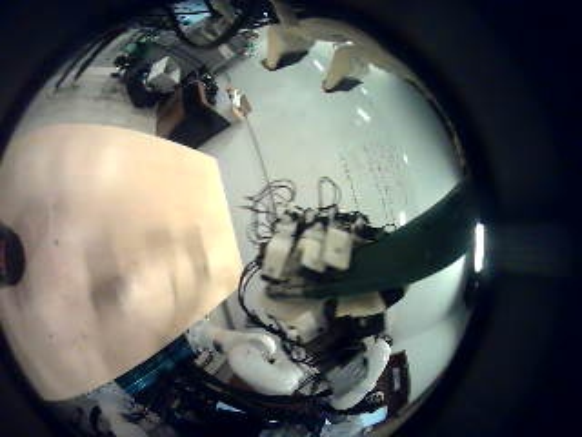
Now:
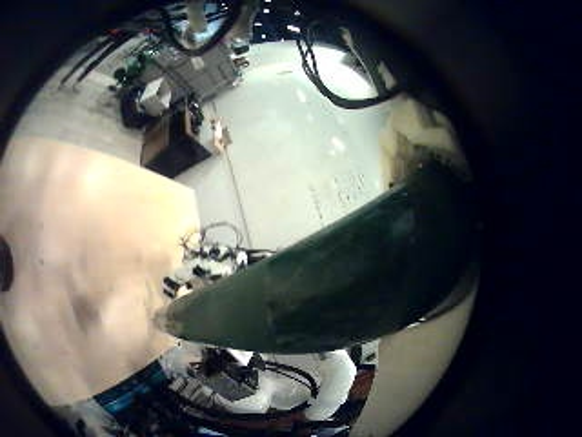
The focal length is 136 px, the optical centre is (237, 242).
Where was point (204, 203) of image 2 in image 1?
[226, 175]
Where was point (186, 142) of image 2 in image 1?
[202, 113]
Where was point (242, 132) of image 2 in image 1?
[262, 100]
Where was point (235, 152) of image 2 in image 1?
[256, 119]
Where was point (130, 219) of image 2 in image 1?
[152, 190]
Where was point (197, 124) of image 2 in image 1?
[212, 95]
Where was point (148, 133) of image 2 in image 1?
[161, 110]
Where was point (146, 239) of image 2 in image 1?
[171, 210]
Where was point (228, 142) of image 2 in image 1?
[247, 110]
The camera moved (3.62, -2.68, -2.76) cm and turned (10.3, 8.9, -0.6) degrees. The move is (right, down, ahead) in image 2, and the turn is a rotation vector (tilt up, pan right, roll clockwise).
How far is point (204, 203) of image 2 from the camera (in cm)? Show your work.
Same point in image 1: (226, 175)
Lens distortion: small
Corrected for the turn = (226, 175) rotated by (-10.3, -8.9, 0.6) degrees = (206, 202)
Parallax in x = 206 − 204 = 2 px, too small to triangulate
Estimated depth ≈ 133.7 cm
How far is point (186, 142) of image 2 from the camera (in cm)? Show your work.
Same point in image 1: (202, 113)
Lens distortion: too large to triangulate
Estimated depth ≈ 105.3 cm
